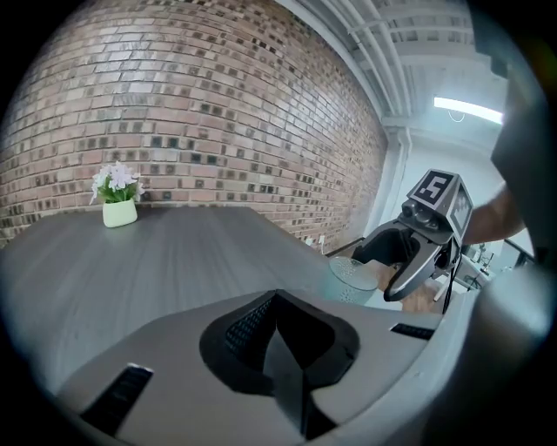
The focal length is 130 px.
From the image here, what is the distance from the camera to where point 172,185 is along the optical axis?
0.496 metres

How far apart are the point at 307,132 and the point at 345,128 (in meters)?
0.608

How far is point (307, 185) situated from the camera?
1029 mm

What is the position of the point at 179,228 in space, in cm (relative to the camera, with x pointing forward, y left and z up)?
(36.5, 31.5, -2.1)

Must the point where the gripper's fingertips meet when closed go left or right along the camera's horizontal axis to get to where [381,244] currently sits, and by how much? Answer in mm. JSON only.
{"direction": "right", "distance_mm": 173}

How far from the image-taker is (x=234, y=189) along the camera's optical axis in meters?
0.693

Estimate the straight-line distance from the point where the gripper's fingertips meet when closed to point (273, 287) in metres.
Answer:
0.150

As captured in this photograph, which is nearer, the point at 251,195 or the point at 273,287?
the point at 273,287

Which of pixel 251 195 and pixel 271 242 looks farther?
pixel 251 195

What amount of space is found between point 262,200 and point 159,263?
0.673 meters

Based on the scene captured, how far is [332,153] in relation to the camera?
108.5 centimetres

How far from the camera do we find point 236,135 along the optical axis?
1.910ft

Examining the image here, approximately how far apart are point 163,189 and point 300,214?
962mm

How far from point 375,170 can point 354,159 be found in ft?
3.469

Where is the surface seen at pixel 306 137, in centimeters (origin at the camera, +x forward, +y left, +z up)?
(84.5, -20.9, 61.6)

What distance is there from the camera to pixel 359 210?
2.046 meters

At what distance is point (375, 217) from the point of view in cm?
255.1

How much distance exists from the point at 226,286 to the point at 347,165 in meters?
1.591

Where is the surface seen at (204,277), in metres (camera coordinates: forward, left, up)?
(0.221, 0.139, -0.105)

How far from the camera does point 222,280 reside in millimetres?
225

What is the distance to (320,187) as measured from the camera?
1146 mm

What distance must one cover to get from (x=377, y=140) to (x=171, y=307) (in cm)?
278.8

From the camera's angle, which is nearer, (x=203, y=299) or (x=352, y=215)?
(x=203, y=299)

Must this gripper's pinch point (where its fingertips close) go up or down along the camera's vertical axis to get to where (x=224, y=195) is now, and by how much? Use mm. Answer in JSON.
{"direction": "up", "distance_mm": 196}

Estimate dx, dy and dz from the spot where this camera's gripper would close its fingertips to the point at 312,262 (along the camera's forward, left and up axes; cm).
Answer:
(23.6, -8.8, -5.8)

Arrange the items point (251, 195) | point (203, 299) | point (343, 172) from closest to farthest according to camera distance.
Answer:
point (203, 299) → point (251, 195) → point (343, 172)

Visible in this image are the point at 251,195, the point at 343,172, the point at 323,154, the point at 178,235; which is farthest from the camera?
the point at 343,172
